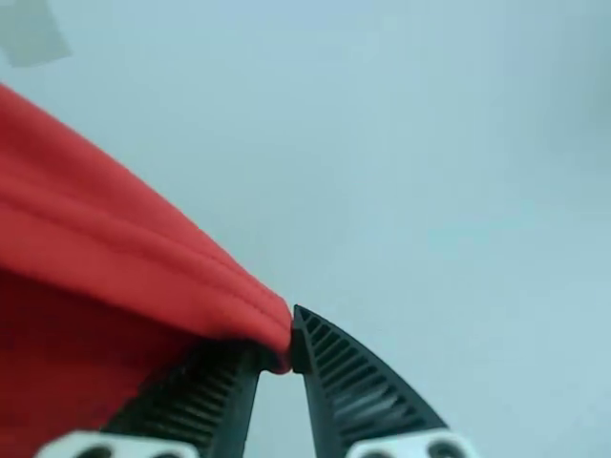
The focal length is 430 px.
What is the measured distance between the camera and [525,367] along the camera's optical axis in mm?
536

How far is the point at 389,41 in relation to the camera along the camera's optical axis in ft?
1.687

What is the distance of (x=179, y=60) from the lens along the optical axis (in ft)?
1.536

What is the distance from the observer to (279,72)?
1.605 ft

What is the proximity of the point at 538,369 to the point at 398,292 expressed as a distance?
202mm

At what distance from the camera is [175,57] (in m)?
0.467

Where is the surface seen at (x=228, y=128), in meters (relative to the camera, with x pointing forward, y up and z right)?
(0.489, 0.115, -0.098)

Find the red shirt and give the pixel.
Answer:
[96,287]

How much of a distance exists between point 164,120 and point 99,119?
0.219ft

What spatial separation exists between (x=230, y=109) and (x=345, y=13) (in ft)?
0.564

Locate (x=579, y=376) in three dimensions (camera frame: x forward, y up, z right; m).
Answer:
(0.544, -0.185, 0.333)

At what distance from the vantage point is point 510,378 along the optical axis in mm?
532

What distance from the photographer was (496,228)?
548mm

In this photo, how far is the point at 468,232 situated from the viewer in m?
0.542

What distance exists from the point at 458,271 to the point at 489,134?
18.0 cm
